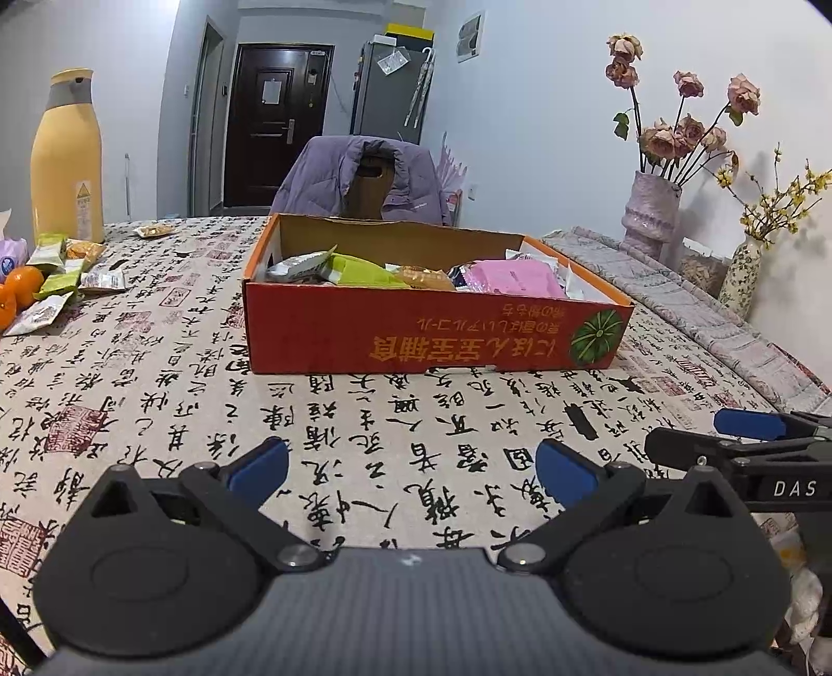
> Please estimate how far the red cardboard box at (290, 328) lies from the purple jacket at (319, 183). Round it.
110 cm
